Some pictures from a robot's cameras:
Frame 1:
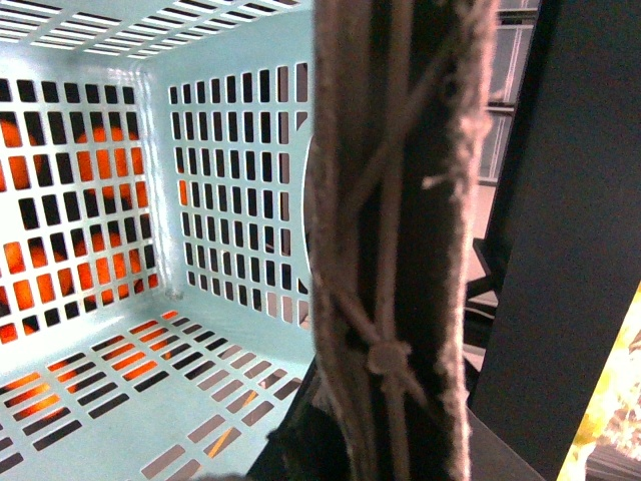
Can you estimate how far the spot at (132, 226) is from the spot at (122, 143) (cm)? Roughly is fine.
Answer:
7 cm
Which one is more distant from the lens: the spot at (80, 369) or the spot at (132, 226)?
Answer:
The spot at (132, 226)
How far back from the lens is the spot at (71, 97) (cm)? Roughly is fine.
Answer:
27 cm
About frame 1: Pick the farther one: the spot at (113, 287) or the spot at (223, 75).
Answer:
The spot at (113, 287)
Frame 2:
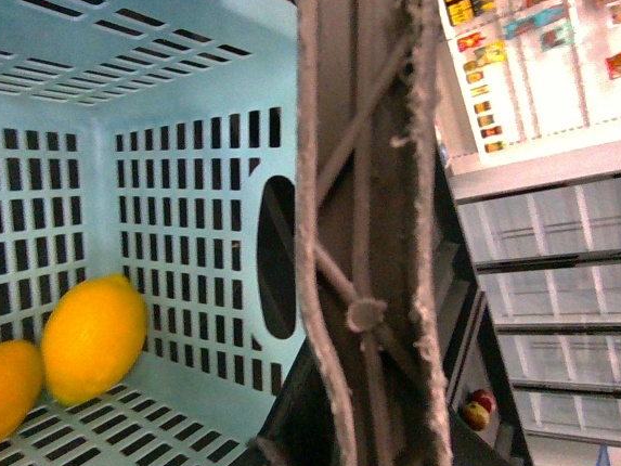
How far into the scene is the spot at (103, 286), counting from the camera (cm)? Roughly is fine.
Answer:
28 cm
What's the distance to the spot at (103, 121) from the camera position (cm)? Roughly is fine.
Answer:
30 cm
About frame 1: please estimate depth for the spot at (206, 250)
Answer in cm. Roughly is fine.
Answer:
33 cm
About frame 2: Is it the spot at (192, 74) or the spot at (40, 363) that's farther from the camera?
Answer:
The spot at (40, 363)
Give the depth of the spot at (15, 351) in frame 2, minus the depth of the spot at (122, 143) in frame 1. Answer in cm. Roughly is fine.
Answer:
-4 cm
